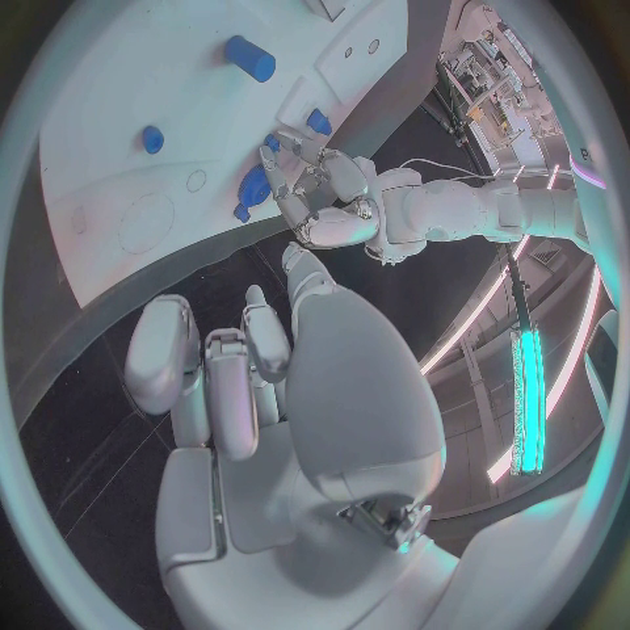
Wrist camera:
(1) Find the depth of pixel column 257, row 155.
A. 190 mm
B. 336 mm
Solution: A.
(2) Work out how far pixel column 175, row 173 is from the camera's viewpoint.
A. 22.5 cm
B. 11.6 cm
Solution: B.
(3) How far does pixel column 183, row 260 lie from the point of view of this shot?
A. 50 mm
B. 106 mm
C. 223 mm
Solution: C.
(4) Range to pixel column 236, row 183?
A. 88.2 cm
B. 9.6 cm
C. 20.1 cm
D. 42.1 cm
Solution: C.
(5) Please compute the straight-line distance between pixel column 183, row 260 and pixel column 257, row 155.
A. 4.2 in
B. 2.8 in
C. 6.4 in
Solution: C.
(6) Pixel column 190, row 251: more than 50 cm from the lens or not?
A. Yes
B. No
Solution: B.
